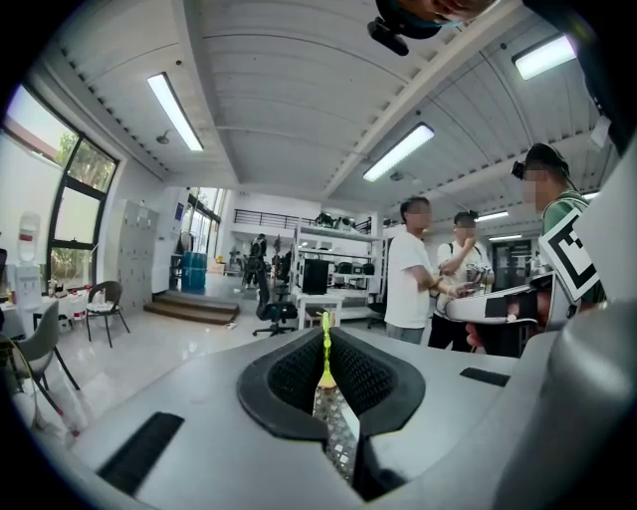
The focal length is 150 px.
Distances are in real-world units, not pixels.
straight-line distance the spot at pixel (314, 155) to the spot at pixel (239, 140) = 4 feet
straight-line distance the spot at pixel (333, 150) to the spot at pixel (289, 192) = 5 feet
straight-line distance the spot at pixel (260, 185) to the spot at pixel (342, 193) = 6 feet
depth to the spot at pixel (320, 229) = 9 feet
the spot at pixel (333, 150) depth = 6 feet
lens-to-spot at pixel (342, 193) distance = 11 feet
